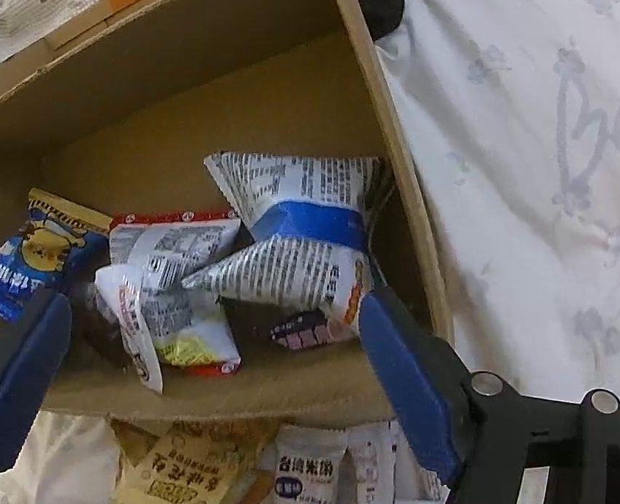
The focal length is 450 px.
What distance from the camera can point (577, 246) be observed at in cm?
21.7

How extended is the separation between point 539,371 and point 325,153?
17.2 cm

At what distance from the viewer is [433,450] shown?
7.9 centimetres

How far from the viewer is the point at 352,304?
20.5 cm

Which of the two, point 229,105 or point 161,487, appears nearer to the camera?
point 161,487

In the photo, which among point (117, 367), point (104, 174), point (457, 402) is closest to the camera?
point (457, 402)

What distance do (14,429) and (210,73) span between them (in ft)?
0.792

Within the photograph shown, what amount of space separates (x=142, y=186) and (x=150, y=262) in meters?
0.076

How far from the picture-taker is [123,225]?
28.1 cm

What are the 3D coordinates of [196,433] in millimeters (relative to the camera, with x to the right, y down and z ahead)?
(-60, 107, 242)

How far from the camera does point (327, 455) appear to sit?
227mm

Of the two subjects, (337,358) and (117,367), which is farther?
(117,367)

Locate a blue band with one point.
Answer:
(292, 227)

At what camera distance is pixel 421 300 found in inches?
9.36

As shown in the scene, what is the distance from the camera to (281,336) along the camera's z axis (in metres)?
0.249

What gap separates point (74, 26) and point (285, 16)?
0.833 feet

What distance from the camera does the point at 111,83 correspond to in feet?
0.760

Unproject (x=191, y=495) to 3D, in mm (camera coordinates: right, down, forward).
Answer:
(-53, 129, 205)

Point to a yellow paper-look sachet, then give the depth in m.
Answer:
[173, 483], 0.214 m
